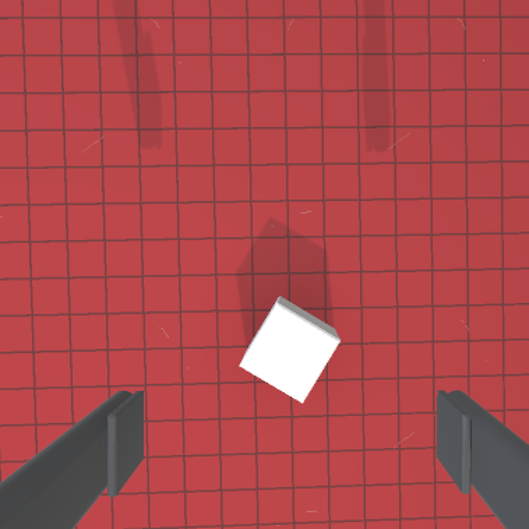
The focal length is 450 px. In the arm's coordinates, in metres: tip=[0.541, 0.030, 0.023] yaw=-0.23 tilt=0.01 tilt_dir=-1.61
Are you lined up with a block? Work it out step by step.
Block: pixel (291, 349)
Where the gripper would land: (292, 375)
Error right in the picture ≈ -0.001 m
Error up in the picture ≈ 0.011 m
Picture right, in the arm's axes = (cos(yaw), sin(yaw)) = (cos(-0.23), sin(-0.23)) = (0.974, -0.228)
Picture up, in the arm's axes = (-sin(yaw), cos(yaw)) = (0.228, 0.974)
Move = error right * picture right + error up * picture up = -0.001 * (0.974, -0.228) + 0.011 * (0.228, 0.974) = (0.002, 0.011) m
New position = tip + move = (0.541, 0.030) + (0.002, 0.011) = (0.543, 0.041) m
Length of the move = sqrt(0.002^2 + 0.011^2) = 0.011 m
Lined up (within 0.02 m)? 0.011 < 0.02, so yes
